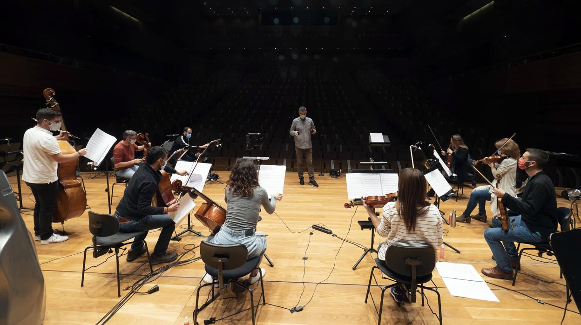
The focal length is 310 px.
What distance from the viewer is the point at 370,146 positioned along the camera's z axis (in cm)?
845

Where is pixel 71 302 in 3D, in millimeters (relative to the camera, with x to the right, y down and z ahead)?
(-1962, 1256, 2771)

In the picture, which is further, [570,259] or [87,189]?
[87,189]

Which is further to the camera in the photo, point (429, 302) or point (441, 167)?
point (441, 167)

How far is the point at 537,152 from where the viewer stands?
295cm

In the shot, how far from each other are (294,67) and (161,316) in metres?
18.7

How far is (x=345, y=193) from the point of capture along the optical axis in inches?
248

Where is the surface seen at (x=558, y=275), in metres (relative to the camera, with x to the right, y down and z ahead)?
(2.87, 1.21, 3.30)

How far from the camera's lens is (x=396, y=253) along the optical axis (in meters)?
2.17

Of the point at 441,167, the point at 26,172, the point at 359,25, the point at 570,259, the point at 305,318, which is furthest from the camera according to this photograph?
the point at 359,25

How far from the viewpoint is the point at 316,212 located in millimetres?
5164

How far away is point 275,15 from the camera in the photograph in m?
20.0

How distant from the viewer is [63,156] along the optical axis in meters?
3.49

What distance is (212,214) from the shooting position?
3.12 meters

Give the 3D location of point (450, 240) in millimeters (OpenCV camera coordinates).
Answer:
(2155, 1048, 4148)

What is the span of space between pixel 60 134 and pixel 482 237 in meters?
5.65

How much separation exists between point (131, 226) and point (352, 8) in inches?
756

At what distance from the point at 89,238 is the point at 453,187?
6823 millimetres

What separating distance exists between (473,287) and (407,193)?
5.02 feet

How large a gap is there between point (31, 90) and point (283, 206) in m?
7.75

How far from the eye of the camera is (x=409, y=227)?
2336mm

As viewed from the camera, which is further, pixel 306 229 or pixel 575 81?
pixel 575 81

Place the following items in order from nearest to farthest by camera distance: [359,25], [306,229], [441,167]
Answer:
[306,229] → [441,167] → [359,25]
